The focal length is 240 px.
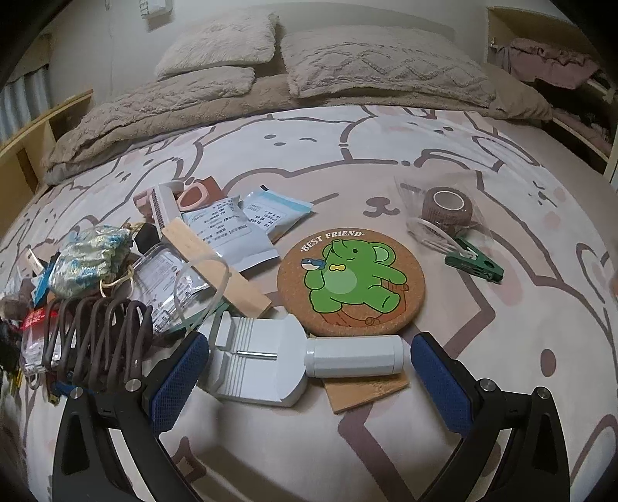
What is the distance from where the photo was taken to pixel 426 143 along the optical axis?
0.304m

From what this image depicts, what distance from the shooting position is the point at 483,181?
0.763 feet

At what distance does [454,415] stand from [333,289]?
0.096m

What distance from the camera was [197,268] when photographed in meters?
0.140

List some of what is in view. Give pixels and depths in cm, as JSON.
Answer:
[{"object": "round cork elephant coaster", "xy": [350, 282], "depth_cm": 14.4}]

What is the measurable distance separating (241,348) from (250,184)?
0.605 ft

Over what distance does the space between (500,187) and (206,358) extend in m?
0.351

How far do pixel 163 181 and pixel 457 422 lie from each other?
388 mm

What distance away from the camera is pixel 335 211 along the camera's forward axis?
205 millimetres

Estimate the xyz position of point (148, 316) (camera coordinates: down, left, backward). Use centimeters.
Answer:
(2.9, 9.2, -10.9)

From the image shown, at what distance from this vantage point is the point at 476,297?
0.137 metres

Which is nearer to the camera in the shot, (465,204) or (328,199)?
(465,204)

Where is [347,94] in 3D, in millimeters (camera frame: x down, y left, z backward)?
(-423, -90, -476)

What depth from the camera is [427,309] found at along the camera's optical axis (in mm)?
136

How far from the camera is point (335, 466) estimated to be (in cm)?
8.2

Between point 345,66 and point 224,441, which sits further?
point 345,66

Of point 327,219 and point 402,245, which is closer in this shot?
point 402,245

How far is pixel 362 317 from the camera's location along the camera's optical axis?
0.126 meters
